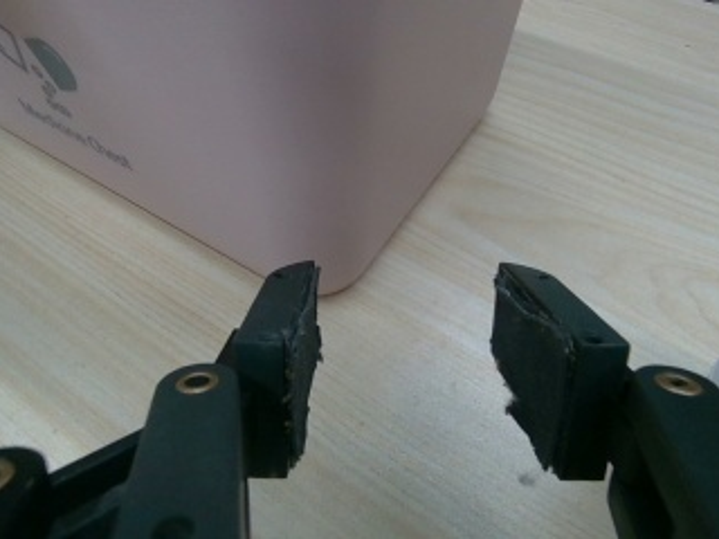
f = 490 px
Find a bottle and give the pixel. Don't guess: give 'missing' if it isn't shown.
missing
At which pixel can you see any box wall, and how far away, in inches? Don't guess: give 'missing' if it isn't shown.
(57, 90), 6.3 inches
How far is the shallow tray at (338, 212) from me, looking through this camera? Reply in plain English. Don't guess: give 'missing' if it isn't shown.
missing
